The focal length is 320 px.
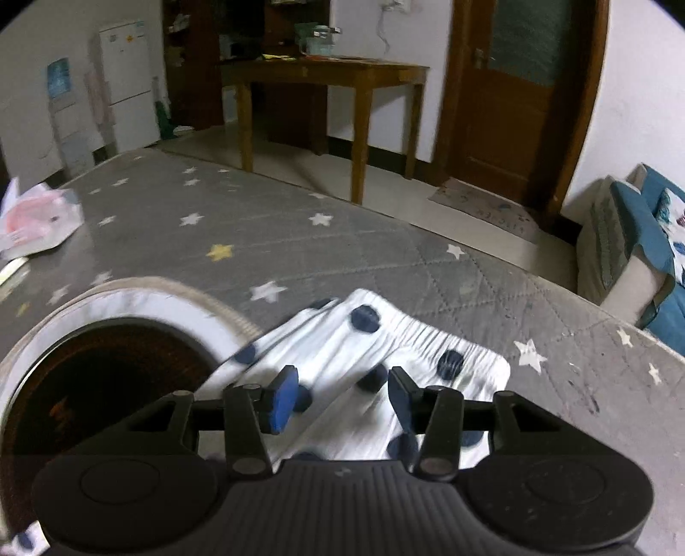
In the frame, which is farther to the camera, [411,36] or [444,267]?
[411,36]

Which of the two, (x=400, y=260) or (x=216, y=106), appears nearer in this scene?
(x=400, y=260)

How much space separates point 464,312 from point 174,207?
33.0 cm

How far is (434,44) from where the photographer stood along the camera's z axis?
1351mm

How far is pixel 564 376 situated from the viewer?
0.185 meters

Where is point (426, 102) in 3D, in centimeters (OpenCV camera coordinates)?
(51.4, -118.0, 162.8)

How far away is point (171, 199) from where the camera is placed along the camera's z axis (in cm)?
34.6

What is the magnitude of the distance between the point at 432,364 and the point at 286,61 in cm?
149.1

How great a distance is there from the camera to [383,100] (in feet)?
5.789

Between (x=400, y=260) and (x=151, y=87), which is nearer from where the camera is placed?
(x=400, y=260)

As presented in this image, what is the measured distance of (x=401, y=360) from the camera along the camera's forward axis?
0.175 meters

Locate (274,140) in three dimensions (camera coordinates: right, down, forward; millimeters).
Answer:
(-580, -1346, 2465)

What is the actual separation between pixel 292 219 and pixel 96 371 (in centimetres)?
22.8

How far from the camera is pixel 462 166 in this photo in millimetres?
1937

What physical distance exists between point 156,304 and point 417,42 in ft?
6.553

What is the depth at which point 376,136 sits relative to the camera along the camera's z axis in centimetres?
196.7

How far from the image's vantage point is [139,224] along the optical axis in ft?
1.007
